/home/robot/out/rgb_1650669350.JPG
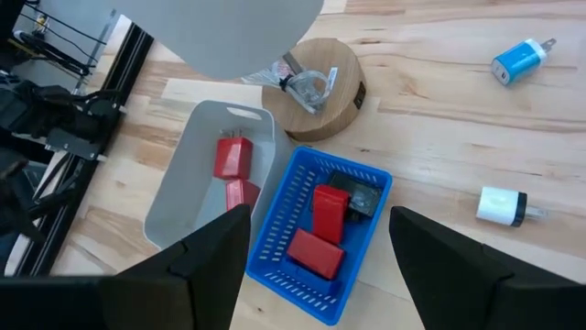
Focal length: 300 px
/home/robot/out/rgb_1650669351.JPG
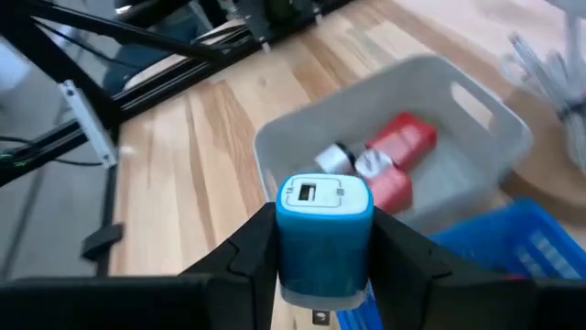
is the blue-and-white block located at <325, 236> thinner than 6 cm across Yes.
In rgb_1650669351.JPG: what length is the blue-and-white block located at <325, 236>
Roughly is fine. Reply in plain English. It's about 4 cm long.
